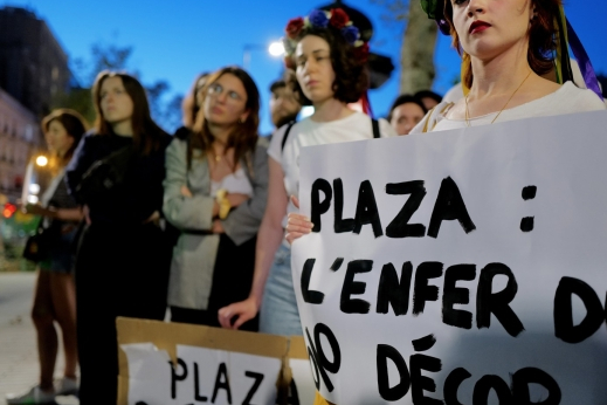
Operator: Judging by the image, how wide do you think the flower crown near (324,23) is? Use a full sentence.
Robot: The width of the flower crown near (324,23) is 0.22 m.
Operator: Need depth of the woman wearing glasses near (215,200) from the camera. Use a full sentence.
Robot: The camera is separated from the woman wearing glasses near (215,200) by 3.02 m.
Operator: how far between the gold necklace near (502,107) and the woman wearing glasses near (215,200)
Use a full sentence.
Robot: From the gold necklace near (502,107) to the woman wearing glasses near (215,200) it is 1.31 m.
